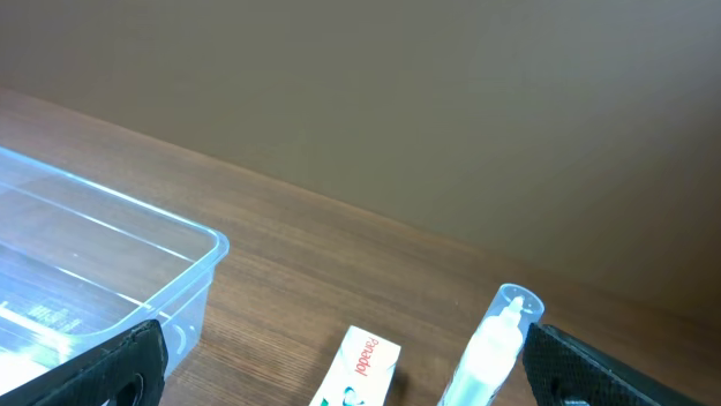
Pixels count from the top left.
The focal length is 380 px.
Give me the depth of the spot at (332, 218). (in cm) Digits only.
58.8
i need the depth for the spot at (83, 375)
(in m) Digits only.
0.064
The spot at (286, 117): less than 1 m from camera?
yep
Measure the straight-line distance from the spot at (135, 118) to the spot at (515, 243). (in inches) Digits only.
27.7
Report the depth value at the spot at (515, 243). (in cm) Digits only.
61.2
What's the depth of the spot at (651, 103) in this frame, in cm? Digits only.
49.5
